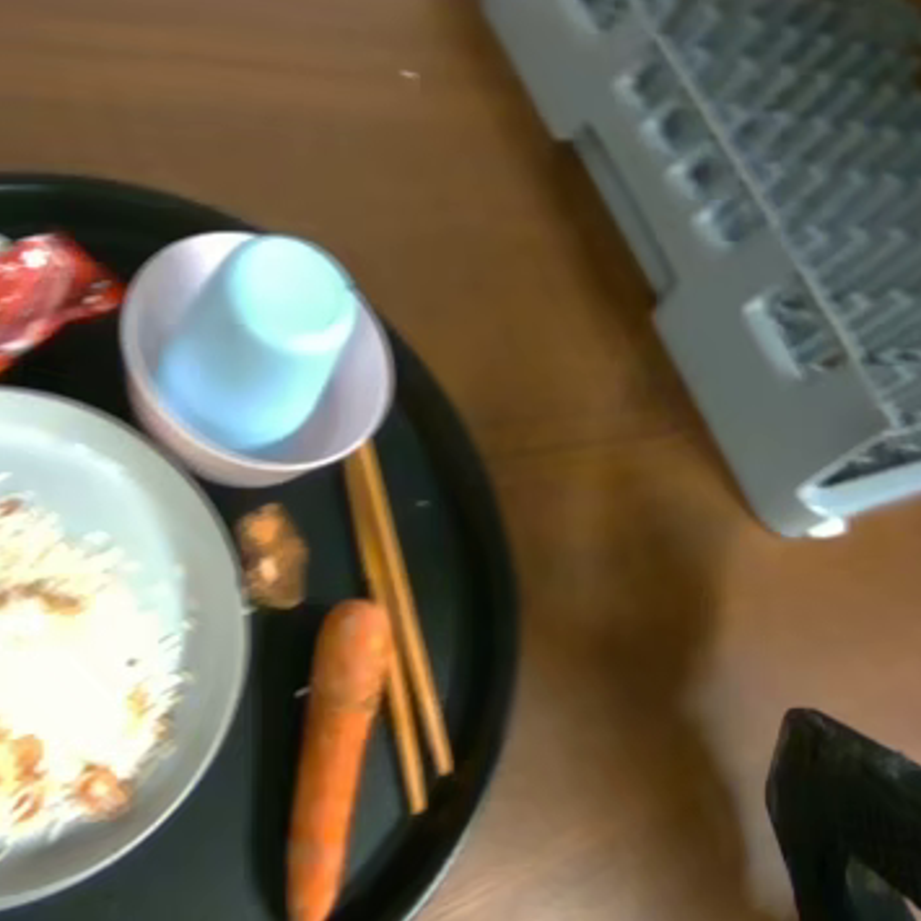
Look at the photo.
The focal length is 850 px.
- gripper goes 4 in forward, fingertips short of the carrot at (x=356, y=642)? Return a boolean.
= True
- where is the pale blue cup at (x=252, y=346) relative to the bowl at (x=356, y=398) in camera left/right, up/down, forward/back terms? (in inches) Use signs: + is right and up and forward.
= [-1.6, 0.6, -2.3]
- Taking the bowl at (x=356, y=398) as the starting point, is the carrot up or down in the frame?
= down
